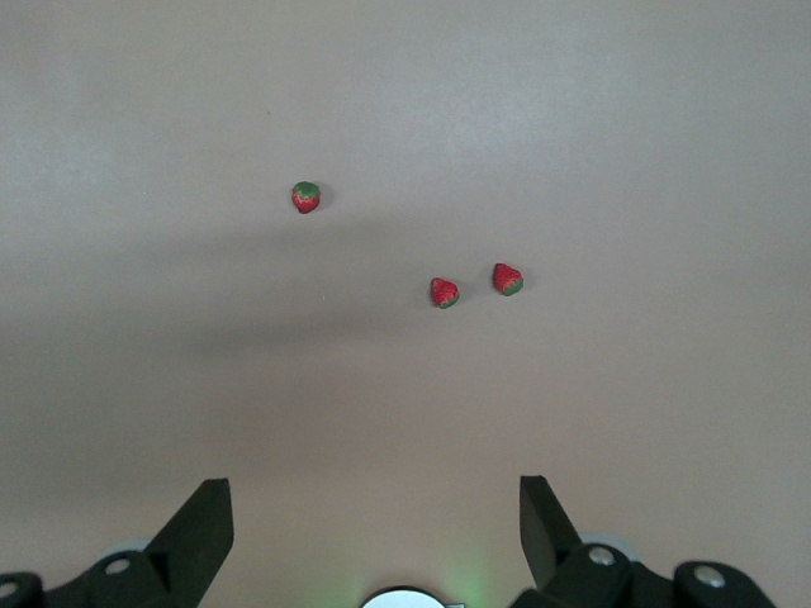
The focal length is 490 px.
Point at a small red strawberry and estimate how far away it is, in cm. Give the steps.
Location: (306, 193)
Edge pixels: (306, 181), (306, 213)
Apparent span = 213 - 181 = 32 px
Physical span ≈ 3.5 cm
Depth = focal length × physical span / apparent span = 490 × 3.5 / 32 = 53.6 cm
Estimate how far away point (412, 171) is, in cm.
55.5
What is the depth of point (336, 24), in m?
0.512
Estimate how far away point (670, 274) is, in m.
0.584
